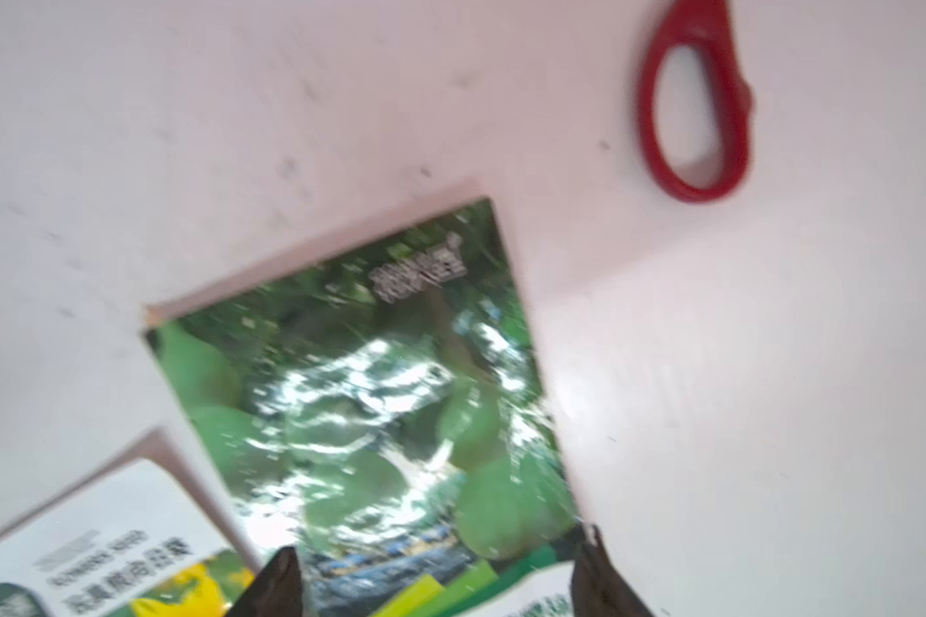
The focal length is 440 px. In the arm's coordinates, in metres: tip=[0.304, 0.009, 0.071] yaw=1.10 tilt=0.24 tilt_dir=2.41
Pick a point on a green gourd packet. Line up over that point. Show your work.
Green gourd packet: pixel (377, 402)
Spot straight below the gripper: (433, 427)
Offset right in the picture ≈ -0.019 m
Offset up in the picture ≈ 0.009 m
Picture right, in the arm's axes = (cos(yaw), sin(yaw)) = (cos(1.10), sin(1.10)) = (0.454, 0.891)
Picture up, in the arm's axes = (-sin(yaw), cos(yaw)) = (-0.891, 0.454)
Move = offset right × picture right + offset up × picture up = -0.019 × (0.454, 0.891) + 0.009 × (-0.891, 0.454) = (-0.017, -0.013) m
New position = tip + move = (0.304, 0.009) + (-0.017, -0.013) = (0.287, -0.004) m
Distance to move = √((-0.017)² + (-0.013)²) = 0.021 m
Already lined up (within 0.02 m)? 0.021 ≥ 0.02, so no
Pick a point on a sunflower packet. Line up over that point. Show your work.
Sunflower packet: pixel (123, 606)
Spot straight below the gripper: (433, 427)
Offset right in the picture ≈ -0.118 m
Offset up in the picture ≈ -0.068 m
Picture right, in the arm's axes = (cos(yaw), sin(yaw)) = (cos(1.10), sin(1.10)) = (0.454, 0.891)
Picture up, in the arm's axes = (-sin(yaw), cos(yaw)) = (-0.891, 0.454)
Move = offset right × picture right + offset up × picture up = -0.118 × (0.454, 0.891) + (-0.068) × (-0.891, 0.454) = (0.007, -0.136) m
New position = tip + move = (0.304, 0.009) + (0.007, -0.136) = (0.311, -0.127) m
Distance to move = √(0.007² + (-0.136)²) = 0.136 m
Already lined up (within 0.02 m)? 0.136 ≥ 0.02, so no
